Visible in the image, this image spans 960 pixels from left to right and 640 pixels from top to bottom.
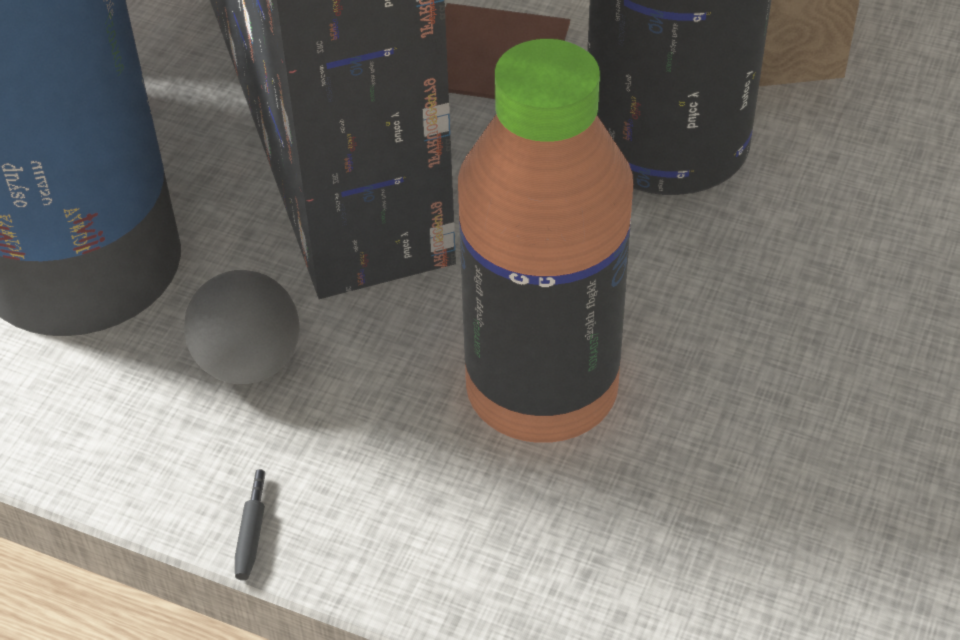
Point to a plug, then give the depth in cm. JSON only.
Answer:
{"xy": [250, 529], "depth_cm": 52.9}

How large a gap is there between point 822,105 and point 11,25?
33.2cm

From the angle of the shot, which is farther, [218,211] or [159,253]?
[218,211]

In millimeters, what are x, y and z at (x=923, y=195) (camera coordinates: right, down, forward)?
(172, -48, 632)

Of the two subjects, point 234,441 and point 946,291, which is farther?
point 946,291

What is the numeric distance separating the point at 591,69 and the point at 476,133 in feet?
0.637

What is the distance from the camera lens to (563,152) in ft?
1.553

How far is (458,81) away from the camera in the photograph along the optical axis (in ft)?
2.223

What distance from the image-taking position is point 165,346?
589 millimetres

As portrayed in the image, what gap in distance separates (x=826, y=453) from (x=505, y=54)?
0.182 m

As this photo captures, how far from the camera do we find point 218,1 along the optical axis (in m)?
0.680

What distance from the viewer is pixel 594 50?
0.604m

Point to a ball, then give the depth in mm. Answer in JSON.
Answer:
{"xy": [241, 327], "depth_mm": 548}

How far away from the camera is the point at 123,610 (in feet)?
4.679

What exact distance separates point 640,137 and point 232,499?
203mm

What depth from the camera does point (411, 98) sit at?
0.545 m

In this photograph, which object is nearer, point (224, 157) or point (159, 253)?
point (159, 253)

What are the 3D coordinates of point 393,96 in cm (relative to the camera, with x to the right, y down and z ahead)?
(-2.9, -7.4, 54.1)

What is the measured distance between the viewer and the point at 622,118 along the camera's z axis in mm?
609
